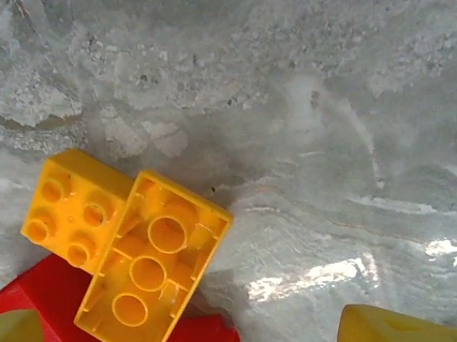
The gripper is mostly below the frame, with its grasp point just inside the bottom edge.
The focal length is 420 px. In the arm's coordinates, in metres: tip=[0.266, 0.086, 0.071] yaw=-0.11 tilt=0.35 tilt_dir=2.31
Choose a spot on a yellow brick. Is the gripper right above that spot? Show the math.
Yellow brick: pixel (148, 266)
Spot straight below the gripper: (234, 235)
Error right in the image: about -0.026 m
Error up in the image: about -0.006 m
Image right, in the arm's axes = (cos(yaw), sin(yaw)) = (cos(-0.11), sin(-0.11)) = (0.994, -0.110)
Image up, in the arm's axes = (-sin(yaw), cos(yaw)) = (0.110, 0.994)
Move = error right * image right + error up * image up = -0.026 * (0.994, -0.110) + (-0.006) * (0.110, 0.994) = (-0.027, -0.003) m
New position = tip + move = (0.266, 0.086) + (-0.027, -0.003) = (0.239, 0.083) m
Distance to move = sqrt((-0.027)^2 + (-0.003)^2) = 0.027 m
Lined up (within 0.02 m)? 0.027 >= 0.02, so no
